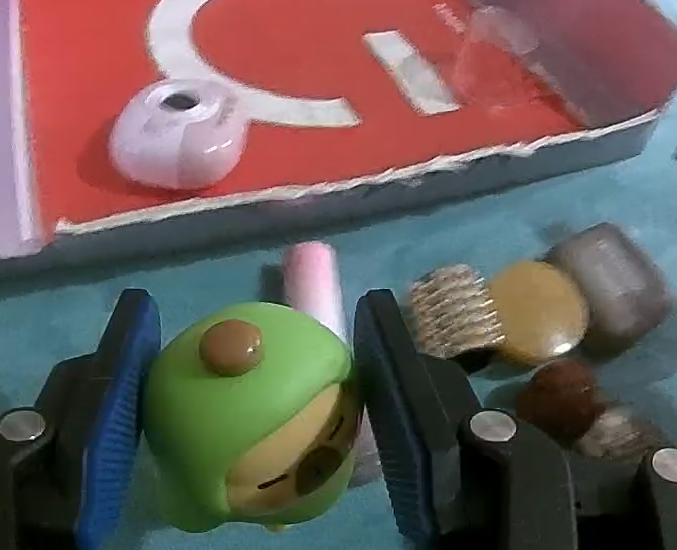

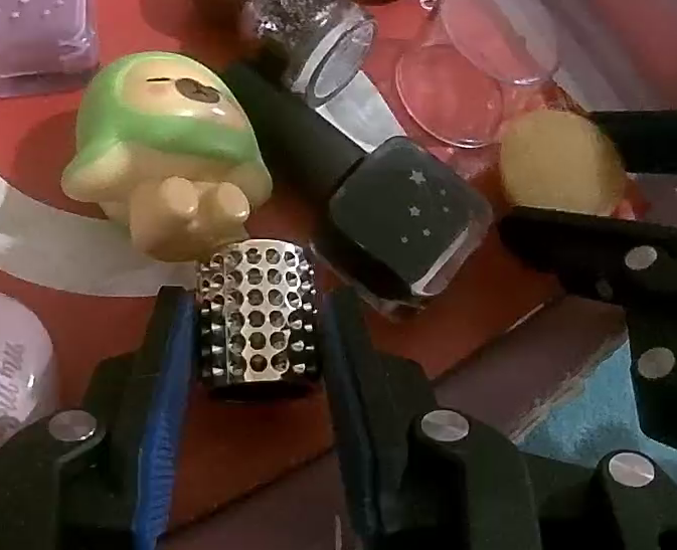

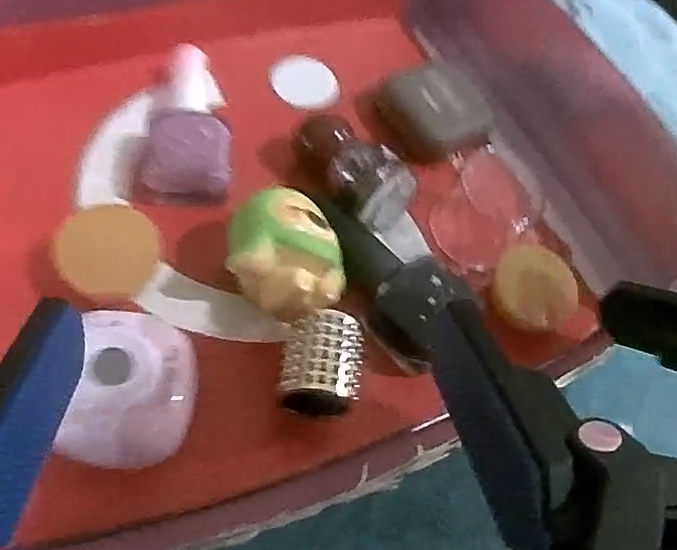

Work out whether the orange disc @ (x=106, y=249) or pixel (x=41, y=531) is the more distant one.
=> the orange disc @ (x=106, y=249)
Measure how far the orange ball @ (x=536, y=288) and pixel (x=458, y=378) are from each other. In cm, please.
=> about 14.6 centimeters
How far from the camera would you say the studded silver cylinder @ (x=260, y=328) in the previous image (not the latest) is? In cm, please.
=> about 12.0 centimeters
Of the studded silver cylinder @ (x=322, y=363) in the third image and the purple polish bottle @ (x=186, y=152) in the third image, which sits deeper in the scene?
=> the purple polish bottle
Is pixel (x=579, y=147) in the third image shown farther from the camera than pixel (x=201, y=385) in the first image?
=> yes
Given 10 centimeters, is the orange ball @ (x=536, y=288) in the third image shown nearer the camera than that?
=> no
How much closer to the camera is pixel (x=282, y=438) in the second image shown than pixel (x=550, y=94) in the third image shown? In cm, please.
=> 14.6 centimeters
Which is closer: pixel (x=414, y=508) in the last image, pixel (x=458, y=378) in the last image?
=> pixel (x=458, y=378) in the last image
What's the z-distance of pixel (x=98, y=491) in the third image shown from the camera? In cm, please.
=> about 17.6 centimeters
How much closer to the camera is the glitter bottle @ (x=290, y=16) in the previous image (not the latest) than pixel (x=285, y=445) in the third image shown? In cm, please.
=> 5.4 centimeters
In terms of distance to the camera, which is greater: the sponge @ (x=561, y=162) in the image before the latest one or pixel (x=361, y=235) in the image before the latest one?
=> the sponge @ (x=561, y=162) in the image before the latest one
